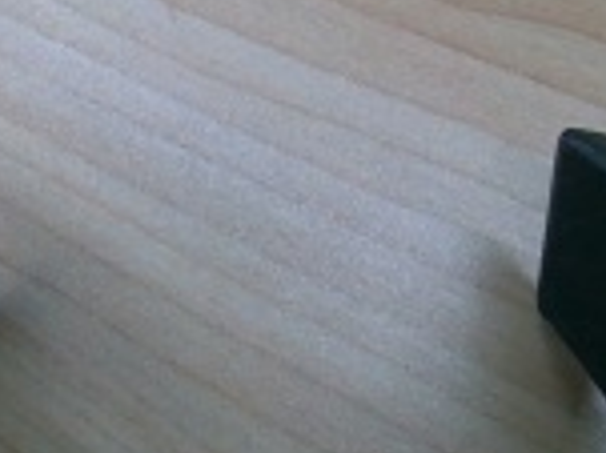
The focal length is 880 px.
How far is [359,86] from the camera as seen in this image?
4.86 inches

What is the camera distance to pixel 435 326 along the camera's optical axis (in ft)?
0.362

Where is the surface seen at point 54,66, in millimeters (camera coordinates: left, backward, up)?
(35, -120, 23)

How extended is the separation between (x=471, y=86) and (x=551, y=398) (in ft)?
0.142

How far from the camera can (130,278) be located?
108mm

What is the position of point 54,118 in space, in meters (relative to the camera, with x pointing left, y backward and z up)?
(0.034, -0.116, 0.015)

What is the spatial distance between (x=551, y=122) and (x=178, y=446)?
66mm

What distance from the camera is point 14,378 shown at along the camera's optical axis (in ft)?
0.333

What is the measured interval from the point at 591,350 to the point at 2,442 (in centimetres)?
6.5

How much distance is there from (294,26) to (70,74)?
0.110 feet

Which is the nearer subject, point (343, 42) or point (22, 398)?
point (22, 398)

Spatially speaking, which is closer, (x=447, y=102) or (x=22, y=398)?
(x=22, y=398)

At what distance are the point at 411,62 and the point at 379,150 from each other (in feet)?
0.051

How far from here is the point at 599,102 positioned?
127 mm

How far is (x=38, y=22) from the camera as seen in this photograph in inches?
4.81

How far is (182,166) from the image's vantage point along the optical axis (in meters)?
0.115

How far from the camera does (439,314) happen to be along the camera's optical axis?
11.1 centimetres

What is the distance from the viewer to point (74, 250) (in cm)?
10.9

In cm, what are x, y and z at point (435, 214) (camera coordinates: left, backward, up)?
(-1.7, -11.6, 0.2)
